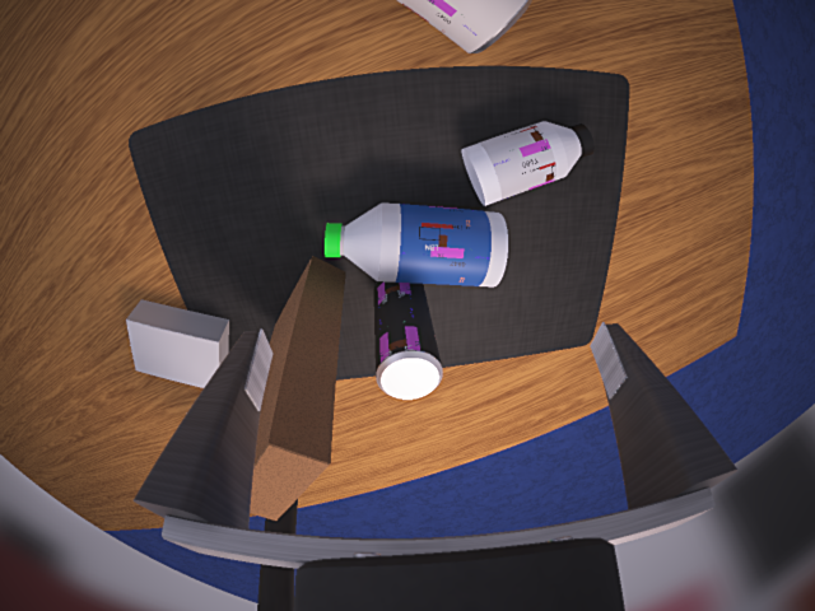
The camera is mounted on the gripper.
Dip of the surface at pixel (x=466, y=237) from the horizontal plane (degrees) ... 39
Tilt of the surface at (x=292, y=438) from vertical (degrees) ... 0
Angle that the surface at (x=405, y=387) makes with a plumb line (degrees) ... 90
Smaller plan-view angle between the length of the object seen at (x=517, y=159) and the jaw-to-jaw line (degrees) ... 22
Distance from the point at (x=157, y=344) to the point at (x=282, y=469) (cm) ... 27.0
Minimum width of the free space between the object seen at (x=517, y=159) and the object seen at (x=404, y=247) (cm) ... 0.6
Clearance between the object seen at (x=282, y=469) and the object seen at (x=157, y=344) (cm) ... 5.5
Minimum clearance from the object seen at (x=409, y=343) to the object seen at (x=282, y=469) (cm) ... 3.2
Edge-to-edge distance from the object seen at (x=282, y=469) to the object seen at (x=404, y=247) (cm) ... 2.4
